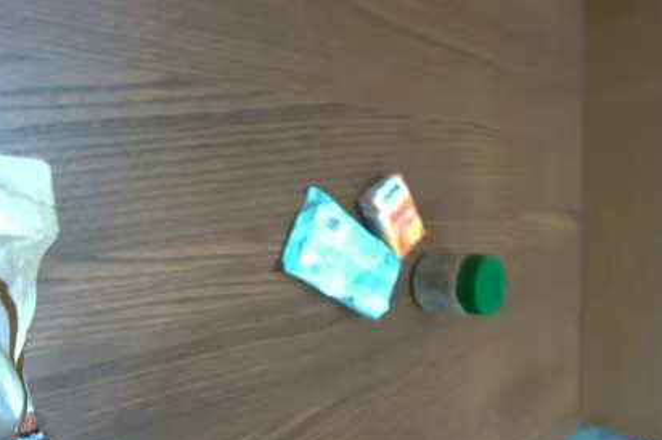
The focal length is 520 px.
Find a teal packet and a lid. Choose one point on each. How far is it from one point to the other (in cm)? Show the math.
Teal packet: pixel (336, 256), depth ≈ 47.0 cm
Lid: pixel (484, 273), depth ≈ 54.2 cm
Gap in the image plane ≈ 14.9 cm
Depth gap = 54.2 - 47.0 = 7.2 cm
Distance = sqrt(gap in the image plane^2 + depth gap^2) = sqrt(14.9^2 + 7.2^2) = 16.5 cm
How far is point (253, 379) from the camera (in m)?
0.436
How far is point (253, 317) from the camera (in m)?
0.431
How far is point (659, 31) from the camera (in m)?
0.812
